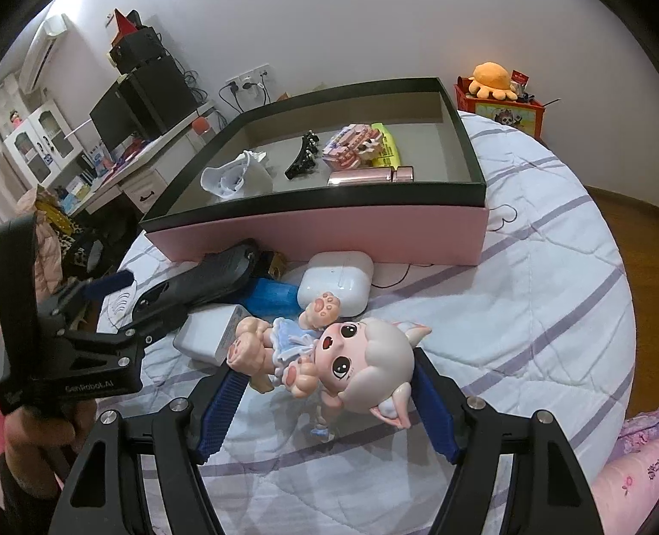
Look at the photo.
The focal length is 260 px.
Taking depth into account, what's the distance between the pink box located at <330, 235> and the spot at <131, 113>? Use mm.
1266 mm
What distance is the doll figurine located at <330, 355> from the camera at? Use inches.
3.5 in
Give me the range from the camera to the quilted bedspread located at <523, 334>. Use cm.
10.9 cm
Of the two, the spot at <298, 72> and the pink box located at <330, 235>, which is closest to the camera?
The pink box located at <330, 235>
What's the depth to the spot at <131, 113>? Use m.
0.773 m
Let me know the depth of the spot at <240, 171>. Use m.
0.223 m
